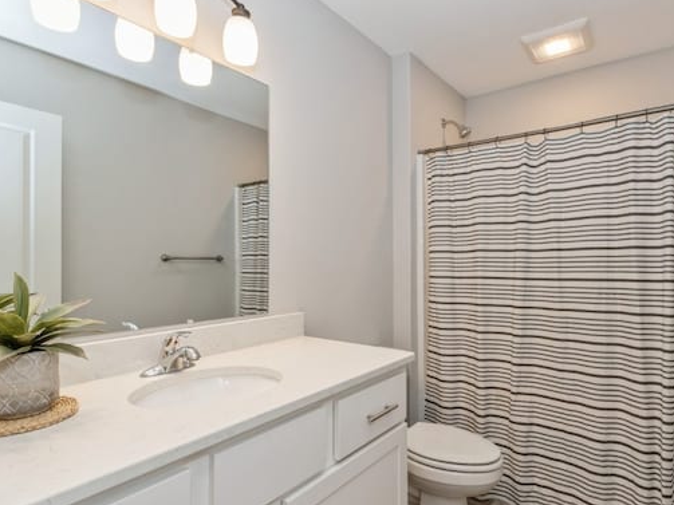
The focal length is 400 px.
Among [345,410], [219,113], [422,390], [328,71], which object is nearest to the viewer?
[345,410]

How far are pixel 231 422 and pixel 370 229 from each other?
4.73 feet

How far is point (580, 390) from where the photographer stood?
5.62 feet

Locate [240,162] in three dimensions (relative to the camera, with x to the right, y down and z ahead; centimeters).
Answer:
(-35, -33, 152)

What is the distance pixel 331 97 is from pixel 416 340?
4.38 ft

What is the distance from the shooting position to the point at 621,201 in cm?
162

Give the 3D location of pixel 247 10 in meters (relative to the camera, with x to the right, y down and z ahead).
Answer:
(-0.31, -0.86, 1.47)

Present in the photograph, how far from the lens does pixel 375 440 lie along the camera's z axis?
1199mm

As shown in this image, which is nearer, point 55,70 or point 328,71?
point 55,70

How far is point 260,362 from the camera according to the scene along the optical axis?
1.27 m

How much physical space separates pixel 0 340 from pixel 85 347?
10.8 inches

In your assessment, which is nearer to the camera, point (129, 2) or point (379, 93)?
point (129, 2)

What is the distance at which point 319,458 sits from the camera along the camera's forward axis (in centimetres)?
101

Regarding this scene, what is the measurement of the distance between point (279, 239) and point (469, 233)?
3.33 ft

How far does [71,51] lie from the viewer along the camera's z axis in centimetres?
114

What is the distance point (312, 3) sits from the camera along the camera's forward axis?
1802mm

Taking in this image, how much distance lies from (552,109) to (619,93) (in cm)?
36

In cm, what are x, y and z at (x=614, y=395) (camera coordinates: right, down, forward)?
(118, 61, 163)

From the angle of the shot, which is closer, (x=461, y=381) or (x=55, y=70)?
(x=55, y=70)

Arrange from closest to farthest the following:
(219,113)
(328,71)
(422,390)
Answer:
(219,113) < (328,71) < (422,390)

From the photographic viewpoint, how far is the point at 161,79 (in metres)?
1.31

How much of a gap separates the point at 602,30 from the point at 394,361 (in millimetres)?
1991

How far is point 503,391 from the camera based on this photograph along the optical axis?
194 cm
